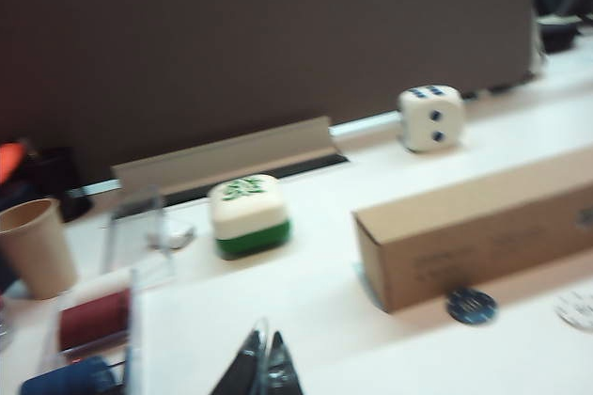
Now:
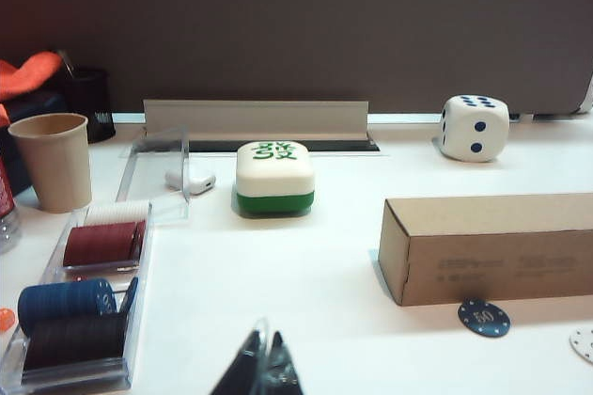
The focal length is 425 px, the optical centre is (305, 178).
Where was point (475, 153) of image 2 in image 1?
[437, 142]
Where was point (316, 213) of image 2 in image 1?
[297, 238]
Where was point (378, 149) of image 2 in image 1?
[346, 159]
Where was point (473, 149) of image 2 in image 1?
[434, 138]
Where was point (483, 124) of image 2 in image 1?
[437, 113]
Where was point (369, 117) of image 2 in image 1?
[333, 129]
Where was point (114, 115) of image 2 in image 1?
[86, 187]
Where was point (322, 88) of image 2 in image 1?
[282, 114]
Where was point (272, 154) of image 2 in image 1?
[240, 192]
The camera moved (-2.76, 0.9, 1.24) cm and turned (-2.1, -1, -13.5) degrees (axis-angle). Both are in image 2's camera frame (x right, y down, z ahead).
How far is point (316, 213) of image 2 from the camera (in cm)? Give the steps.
Match in image 1: (297, 238)
Lens distortion: small
With the camera's turn undone = (297, 238) rotated by (2.1, 1, 13.5) degrees = (292, 220)
Disparity in x = 292 - 316 = -24 px
Pixels from centre = 292 - 305 = -13 px
Depth = (focal length · move right - pixels from centre · move ahead) / disparity = (425 · (-2.76) - (-13) · 1.24) / (-24) = (-1173 - (-16.12)) / (-24) = -1156.88 / (-24) = 48.2 cm
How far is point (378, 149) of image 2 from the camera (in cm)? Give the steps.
Match in image 1: (346, 159)
Lens distortion: small
With the camera's turn undone = (346, 159) rotated by (2.1, 1, 13.5) degrees = (359, 154)
Disparity in x = 359 - 378 = -19 px
Pixels from centre = 359 - 305 = 54 px
Depth = (focal length · move right - pixels from centre · move ahead) / disparity = (425 · (-2.76) - 54 · 1.24) / (-19) = (-1173 - 66.96) / (-19) = -1239.96 / (-19) = 65.3 cm
